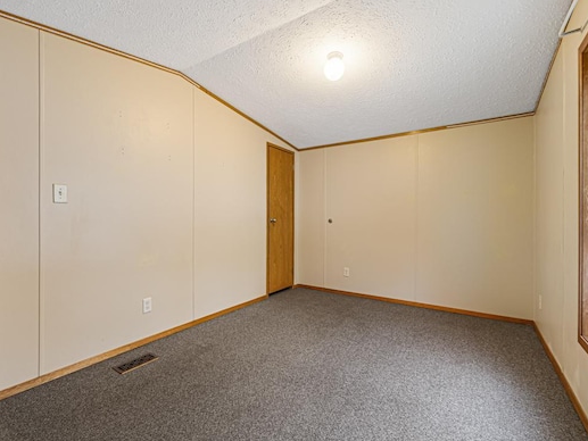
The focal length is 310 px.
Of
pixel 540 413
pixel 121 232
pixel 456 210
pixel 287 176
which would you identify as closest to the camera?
pixel 540 413

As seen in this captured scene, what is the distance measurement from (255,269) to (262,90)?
2.04 metres

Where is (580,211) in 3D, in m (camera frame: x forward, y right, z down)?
(1.71, 1.47, -0.04)

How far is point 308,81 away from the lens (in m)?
2.84

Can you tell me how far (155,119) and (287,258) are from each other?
2.56 m

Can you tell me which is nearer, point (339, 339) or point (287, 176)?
point (339, 339)

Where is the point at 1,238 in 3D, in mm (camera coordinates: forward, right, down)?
(1649, -1701, 102)

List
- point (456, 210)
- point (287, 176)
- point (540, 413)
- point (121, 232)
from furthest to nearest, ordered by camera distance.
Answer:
point (287, 176), point (456, 210), point (121, 232), point (540, 413)

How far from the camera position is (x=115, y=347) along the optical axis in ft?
7.30

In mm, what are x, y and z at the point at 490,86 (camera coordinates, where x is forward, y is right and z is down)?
(2773, 1663, -1140)

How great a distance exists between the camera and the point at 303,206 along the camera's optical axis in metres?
4.60

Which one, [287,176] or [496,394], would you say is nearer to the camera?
[496,394]

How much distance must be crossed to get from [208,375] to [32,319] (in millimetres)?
1155

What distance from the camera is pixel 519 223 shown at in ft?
10.6

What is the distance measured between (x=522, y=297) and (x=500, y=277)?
0.24 metres

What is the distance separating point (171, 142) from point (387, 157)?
101 inches

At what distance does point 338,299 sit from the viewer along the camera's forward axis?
399cm

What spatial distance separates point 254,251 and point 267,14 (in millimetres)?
2467

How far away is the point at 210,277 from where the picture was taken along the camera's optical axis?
3.09 meters

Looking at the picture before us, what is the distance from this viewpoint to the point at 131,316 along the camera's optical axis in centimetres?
234

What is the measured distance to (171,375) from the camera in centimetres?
196

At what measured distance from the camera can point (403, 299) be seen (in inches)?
150

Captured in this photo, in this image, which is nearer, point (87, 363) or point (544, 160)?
point (87, 363)
